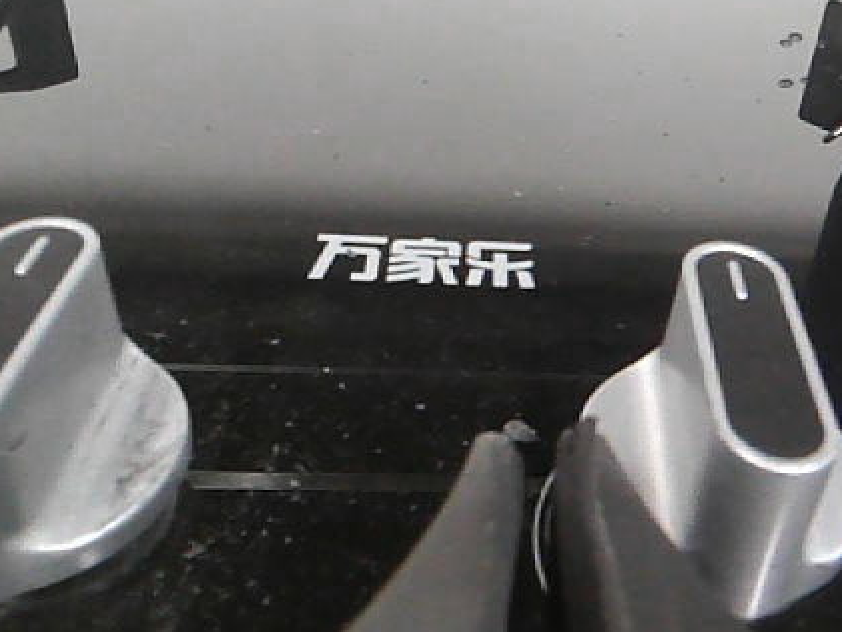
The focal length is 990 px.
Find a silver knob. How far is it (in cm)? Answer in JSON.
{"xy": [45, 434], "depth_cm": 12.4}
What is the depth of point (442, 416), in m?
0.175
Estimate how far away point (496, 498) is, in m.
0.094
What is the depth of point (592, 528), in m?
0.090
